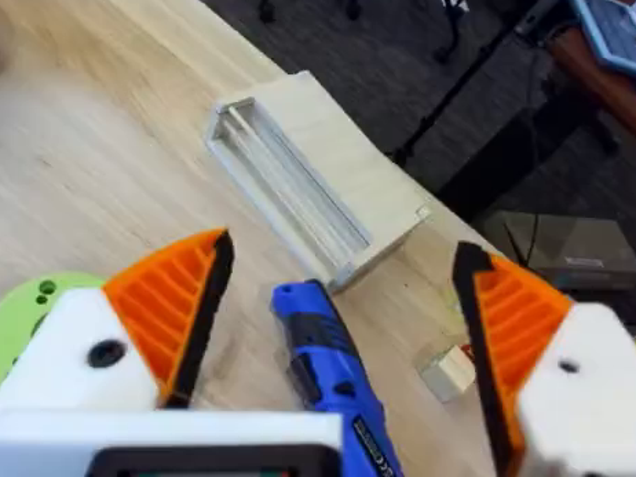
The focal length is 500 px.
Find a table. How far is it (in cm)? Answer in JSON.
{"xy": [10, 174], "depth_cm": 37.0}
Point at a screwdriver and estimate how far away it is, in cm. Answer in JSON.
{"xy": [329, 370], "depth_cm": 35.4}
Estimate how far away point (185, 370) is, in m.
0.16
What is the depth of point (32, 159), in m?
0.38
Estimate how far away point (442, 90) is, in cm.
227.8
